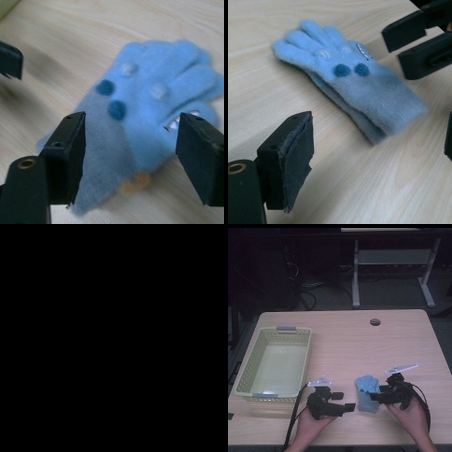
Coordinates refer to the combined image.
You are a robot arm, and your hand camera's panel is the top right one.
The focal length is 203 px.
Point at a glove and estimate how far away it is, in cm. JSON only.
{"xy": [351, 84], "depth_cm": 15.5}
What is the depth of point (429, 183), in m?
0.170
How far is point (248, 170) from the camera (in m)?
0.062
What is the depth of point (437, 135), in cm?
21.0
